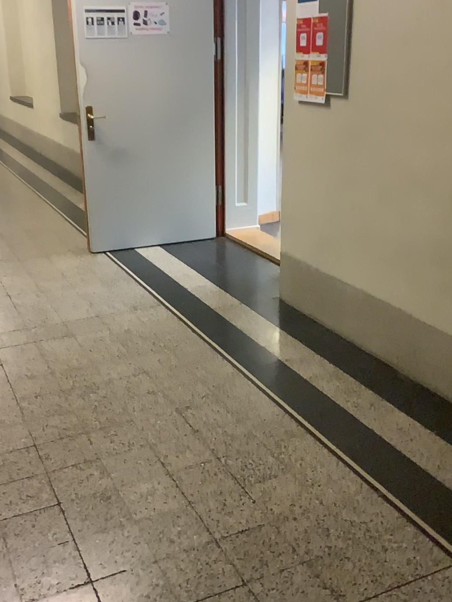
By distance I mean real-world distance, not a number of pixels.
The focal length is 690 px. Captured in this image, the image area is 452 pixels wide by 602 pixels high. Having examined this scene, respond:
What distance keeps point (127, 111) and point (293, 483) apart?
328cm

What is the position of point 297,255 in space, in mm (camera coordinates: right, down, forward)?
(413, -266, 4033)

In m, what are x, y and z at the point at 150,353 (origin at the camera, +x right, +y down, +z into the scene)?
(-0.38, 0.26, 3.50)

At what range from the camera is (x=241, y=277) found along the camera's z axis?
4582 mm

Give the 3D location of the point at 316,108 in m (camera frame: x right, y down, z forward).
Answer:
(0.47, -1.00, 3.57)

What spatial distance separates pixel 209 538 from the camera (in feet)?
7.21

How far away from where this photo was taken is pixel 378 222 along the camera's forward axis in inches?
129

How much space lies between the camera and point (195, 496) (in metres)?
2.40

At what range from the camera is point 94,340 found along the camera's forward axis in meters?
3.64

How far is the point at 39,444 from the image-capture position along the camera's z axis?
2706 mm

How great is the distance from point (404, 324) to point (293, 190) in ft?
3.61

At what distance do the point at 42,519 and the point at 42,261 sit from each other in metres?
2.82

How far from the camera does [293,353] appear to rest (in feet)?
11.5

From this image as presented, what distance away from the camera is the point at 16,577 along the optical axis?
2.04 meters

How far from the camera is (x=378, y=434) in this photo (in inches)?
109

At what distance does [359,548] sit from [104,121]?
359cm

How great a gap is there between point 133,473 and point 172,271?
7.58ft
